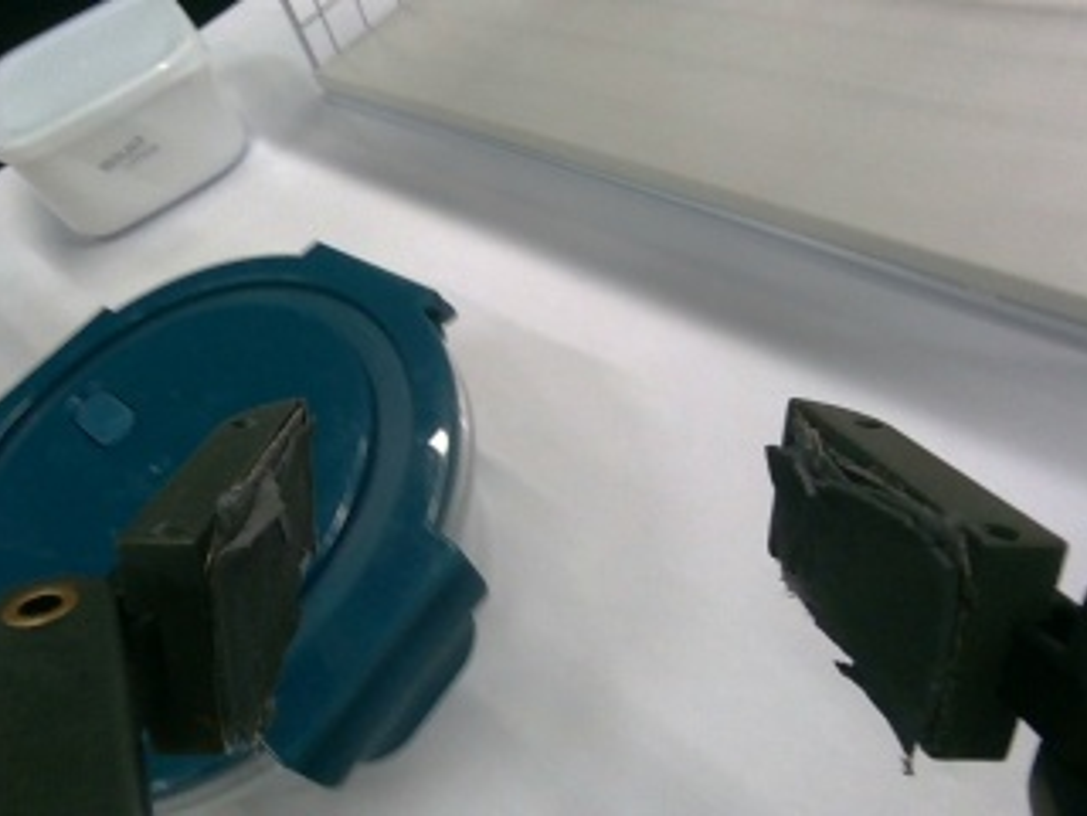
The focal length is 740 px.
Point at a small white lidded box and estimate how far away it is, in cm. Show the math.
Pixel: (117, 107)
Edge pixels: (17, 172), (209, 57)
Size in pixels = sqrt((209 - 17)**2 + (172 - 57)**2) = 224 px
Actual size ~ 10.4 cm
Depth = focal length * actual size / size in pixels = 740 * 10.4 / 224 = 34.4 cm
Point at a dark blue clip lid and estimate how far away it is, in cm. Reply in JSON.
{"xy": [39, 491], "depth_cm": 18.6}
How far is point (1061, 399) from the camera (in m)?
0.201
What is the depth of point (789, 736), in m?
0.174
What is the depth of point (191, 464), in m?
0.085
